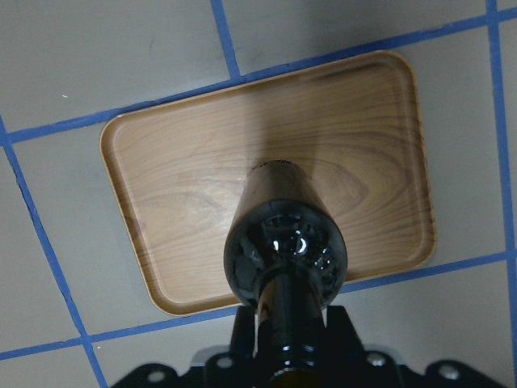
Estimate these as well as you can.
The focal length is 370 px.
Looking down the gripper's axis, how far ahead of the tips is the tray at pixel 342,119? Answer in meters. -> 0.214 m more.
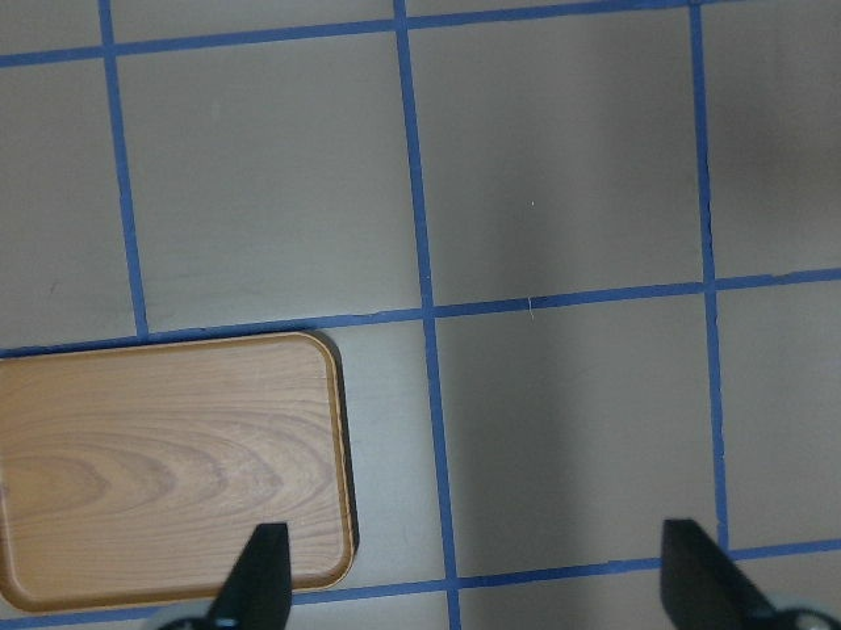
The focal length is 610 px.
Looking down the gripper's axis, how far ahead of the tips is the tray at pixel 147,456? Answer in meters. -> 0.352 m more.
